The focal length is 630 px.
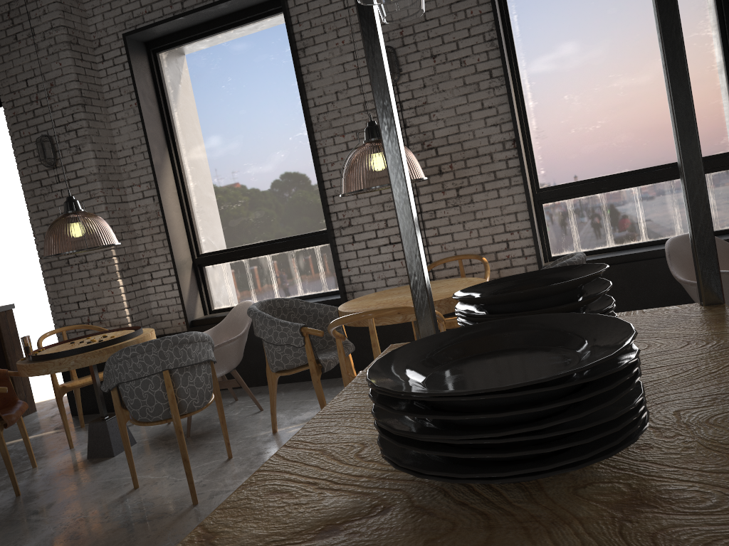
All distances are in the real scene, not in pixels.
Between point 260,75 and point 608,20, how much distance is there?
2.93 meters

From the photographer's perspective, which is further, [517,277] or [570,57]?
[570,57]

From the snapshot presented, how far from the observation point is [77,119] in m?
5.58

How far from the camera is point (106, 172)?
18.8 ft

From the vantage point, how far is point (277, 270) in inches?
232

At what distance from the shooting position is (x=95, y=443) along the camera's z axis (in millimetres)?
4539

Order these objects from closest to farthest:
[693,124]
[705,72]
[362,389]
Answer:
[362,389] → [693,124] → [705,72]

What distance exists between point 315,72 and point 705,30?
9.63ft

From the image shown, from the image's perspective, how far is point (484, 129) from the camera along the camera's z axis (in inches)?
190

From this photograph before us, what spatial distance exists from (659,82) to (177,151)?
165 inches

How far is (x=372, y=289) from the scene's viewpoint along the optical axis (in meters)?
5.29

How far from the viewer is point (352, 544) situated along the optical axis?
60cm

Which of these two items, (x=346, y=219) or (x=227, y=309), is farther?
(x=227, y=309)

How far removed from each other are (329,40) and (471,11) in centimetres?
116

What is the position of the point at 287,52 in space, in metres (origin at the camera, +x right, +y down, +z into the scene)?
(-0.68, -1.84, 5.57)

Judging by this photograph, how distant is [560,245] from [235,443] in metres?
2.91

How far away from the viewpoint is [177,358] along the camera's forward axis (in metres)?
3.42

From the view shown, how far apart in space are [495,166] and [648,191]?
1.18 m

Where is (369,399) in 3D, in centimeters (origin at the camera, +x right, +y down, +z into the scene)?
(1, 23, 105)

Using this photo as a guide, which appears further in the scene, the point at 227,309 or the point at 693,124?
the point at 227,309

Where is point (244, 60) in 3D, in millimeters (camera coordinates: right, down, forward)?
(-1086, -1813, 5712)

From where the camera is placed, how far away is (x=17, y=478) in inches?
175

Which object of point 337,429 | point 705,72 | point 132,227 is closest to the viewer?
point 337,429
